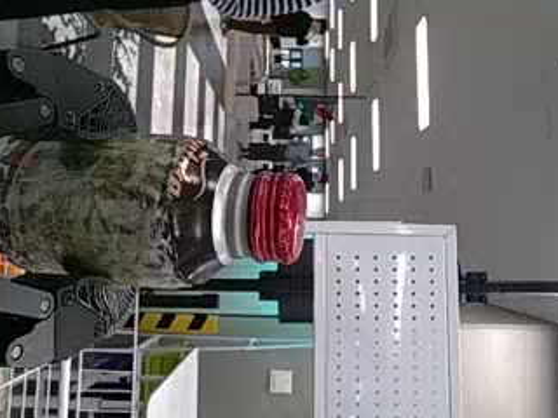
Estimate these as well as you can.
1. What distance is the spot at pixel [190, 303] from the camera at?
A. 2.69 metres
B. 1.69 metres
B.
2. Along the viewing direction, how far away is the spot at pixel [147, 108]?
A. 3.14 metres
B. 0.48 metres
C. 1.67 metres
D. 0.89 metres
A.
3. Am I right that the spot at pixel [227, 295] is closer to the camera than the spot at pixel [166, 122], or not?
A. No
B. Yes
B.
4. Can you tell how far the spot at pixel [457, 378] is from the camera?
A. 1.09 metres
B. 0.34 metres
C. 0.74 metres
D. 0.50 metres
D.
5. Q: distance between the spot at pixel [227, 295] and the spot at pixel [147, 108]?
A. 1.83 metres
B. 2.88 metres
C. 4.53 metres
A.
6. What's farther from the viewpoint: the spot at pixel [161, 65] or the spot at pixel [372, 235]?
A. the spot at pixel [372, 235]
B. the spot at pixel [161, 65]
B.
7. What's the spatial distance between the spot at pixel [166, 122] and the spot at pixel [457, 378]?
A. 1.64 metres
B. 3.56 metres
B.
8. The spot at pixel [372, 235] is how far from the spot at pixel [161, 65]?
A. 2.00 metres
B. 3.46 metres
B.
